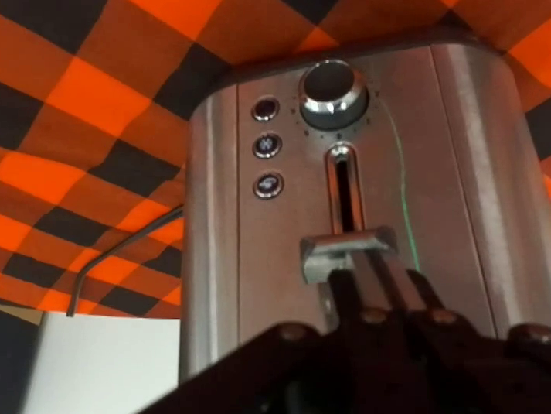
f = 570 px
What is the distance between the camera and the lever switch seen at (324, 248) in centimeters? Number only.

17.6

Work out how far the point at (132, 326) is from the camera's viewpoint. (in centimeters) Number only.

76.8

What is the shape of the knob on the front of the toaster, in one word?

Round

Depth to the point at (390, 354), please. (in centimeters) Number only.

11.0

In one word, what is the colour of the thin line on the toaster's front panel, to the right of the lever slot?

Green

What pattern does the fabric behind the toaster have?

A checked pattern

